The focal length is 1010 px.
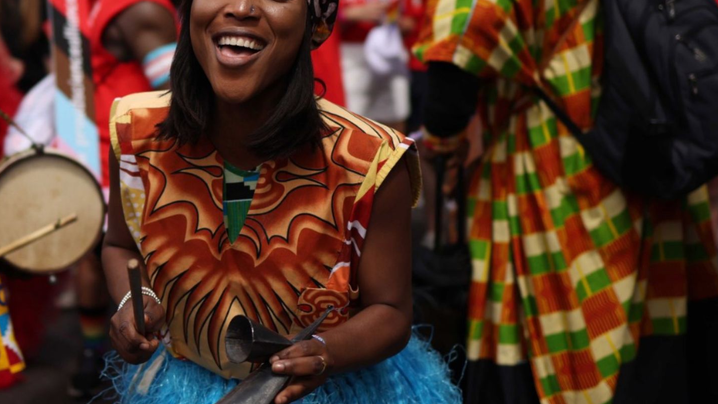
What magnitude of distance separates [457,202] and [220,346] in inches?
77.5

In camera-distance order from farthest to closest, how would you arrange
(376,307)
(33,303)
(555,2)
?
(33,303)
(555,2)
(376,307)

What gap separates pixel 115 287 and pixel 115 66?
204 cm

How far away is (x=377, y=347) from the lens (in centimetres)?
203

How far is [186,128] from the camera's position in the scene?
209 centimetres

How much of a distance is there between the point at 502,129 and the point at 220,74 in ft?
5.31

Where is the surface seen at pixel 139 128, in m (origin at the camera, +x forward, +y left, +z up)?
(2.17, 0.47, 0.16)

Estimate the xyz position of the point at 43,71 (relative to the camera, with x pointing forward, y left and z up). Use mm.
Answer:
(6022, 1909, 788)

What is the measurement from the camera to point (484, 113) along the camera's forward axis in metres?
3.49

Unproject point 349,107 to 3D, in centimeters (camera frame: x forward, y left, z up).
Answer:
(603, 5, 56)

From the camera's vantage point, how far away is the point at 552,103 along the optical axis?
3.26 meters

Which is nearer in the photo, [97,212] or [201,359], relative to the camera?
[201,359]

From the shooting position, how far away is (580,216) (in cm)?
328

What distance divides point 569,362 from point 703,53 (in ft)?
3.45

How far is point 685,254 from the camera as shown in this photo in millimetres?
3495

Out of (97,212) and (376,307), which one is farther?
(97,212)

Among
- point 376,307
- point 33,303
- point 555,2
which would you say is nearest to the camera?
point 376,307

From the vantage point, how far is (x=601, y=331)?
10.7 ft

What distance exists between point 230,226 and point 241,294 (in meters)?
0.14

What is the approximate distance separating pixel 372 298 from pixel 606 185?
1.41 m

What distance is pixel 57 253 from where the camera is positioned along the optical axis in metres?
3.46

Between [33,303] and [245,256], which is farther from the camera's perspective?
[33,303]

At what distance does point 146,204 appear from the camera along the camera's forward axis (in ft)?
7.08
